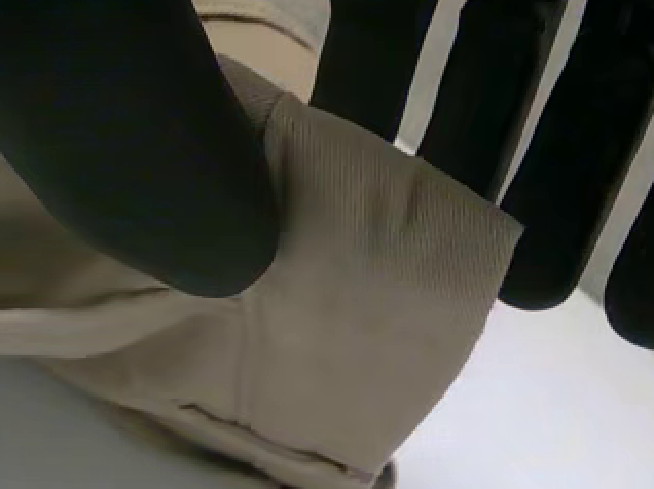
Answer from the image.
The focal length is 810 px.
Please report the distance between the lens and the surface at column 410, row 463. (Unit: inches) roughly 14.6 inches
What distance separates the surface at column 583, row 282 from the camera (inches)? roughly 27.1 inches
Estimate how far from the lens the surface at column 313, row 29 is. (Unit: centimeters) roughly 84.3 centimeters
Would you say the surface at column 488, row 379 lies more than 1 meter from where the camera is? no
